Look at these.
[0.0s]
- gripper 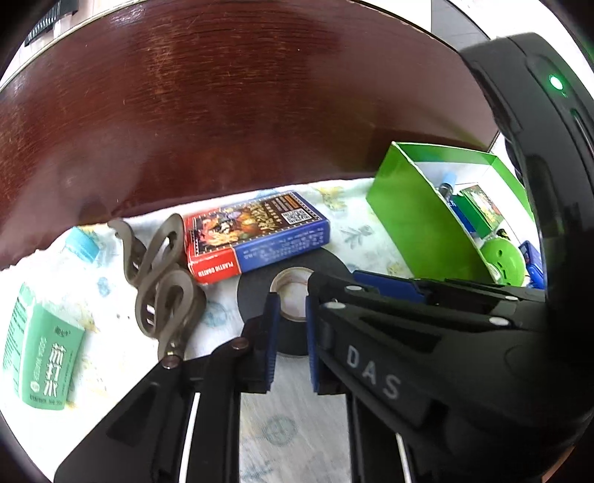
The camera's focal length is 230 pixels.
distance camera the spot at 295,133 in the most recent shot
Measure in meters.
approximately 0.151 metres
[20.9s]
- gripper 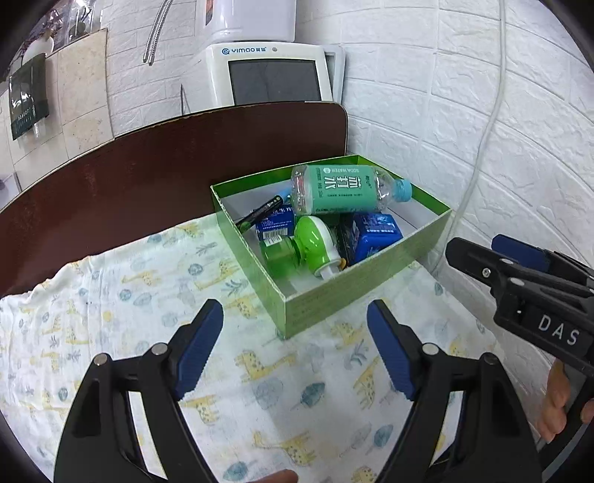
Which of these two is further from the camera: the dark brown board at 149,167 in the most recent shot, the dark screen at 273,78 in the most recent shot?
the dark screen
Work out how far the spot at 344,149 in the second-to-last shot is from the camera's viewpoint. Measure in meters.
approximately 0.179 metres
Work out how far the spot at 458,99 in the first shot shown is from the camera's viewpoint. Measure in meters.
approximately 0.158 metres
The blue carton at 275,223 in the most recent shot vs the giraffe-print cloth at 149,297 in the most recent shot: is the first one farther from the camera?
yes
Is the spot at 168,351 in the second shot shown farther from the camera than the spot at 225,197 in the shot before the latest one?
no
